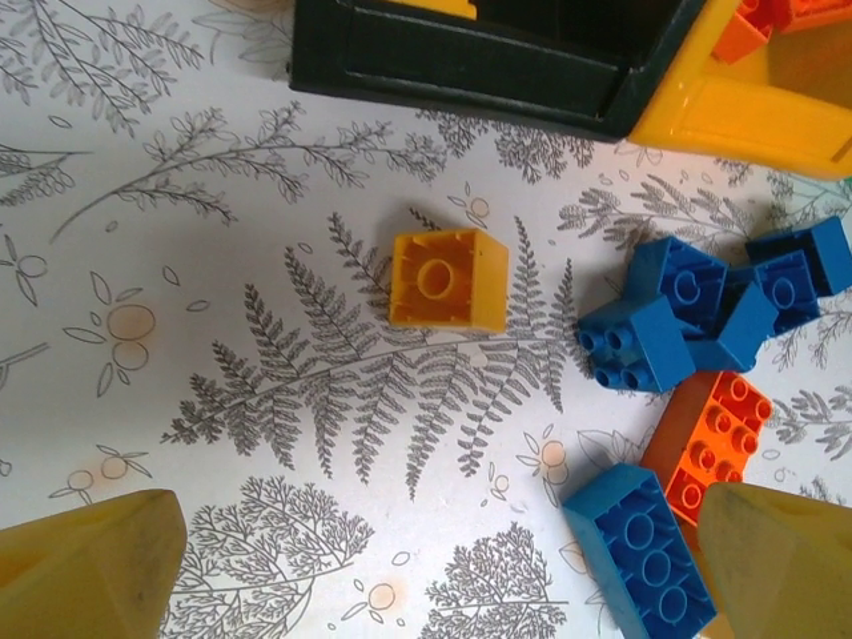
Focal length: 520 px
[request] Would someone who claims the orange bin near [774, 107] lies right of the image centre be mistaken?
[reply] no
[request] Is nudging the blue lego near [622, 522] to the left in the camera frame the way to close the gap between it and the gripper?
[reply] yes
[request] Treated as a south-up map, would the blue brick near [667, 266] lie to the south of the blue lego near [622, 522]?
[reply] yes
